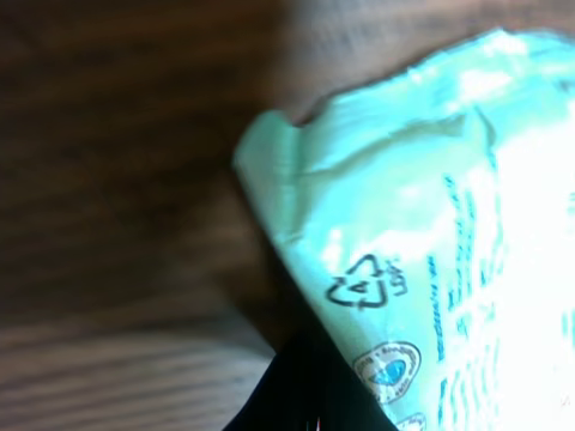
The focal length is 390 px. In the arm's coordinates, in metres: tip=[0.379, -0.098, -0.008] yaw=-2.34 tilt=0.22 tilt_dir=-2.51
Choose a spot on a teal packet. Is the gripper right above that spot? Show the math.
Teal packet: pixel (470, 202)
Going straight down, the gripper lands at: (307, 350)
Offset right in the picture ≈ 0.035 m
Offset up in the picture ≈ 0.038 m
Picture right, in the arm's axes = (cos(yaw), sin(yaw)) = (cos(-2.34), sin(-2.34)) = (-0.696, -0.718)
Picture up, in the arm's axes = (-sin(yaw), cos(yaw)) = (0.718, -0.696)
Move = offset right × picture right + offset up × picture up = 0.035 × (-0.696, -0.718) + 0.038 × (0.718, -0.696) = (0.003, -0.052) m
Target = tip + move = (0.379, -0.098) + (0.003, -0.052) = (0.382, -0.150) m
Length of the move = √(0.003² + (-0.052)²) = 0.052 m
Lined up (within 0.02 m)? 0.052 ≥ 0.02, so no
